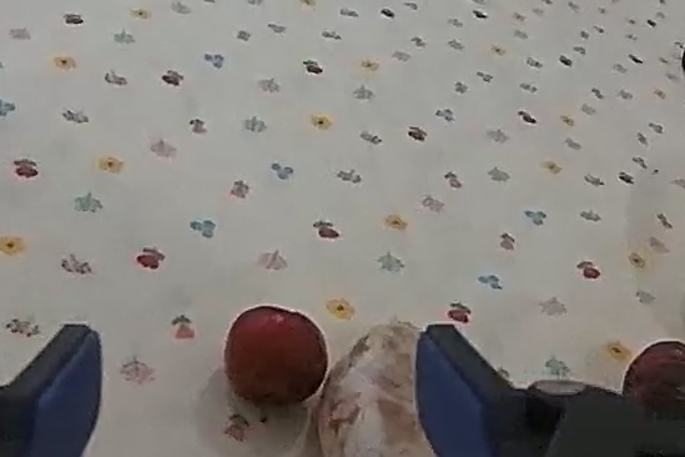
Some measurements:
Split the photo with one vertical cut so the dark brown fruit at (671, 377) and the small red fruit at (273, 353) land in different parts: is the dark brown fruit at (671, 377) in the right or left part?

right

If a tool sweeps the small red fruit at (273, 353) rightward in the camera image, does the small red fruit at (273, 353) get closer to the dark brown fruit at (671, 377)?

yes

